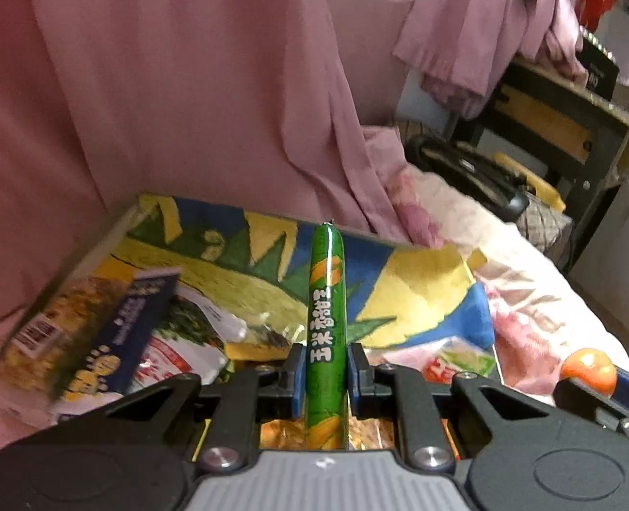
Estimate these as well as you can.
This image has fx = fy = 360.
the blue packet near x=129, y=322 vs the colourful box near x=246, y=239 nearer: the blue packet
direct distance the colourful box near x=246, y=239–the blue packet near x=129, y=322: 16.1cm
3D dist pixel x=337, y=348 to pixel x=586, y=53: 85.7cm
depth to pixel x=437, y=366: 20.9cm
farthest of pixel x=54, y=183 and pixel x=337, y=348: pixel x=54, y=183
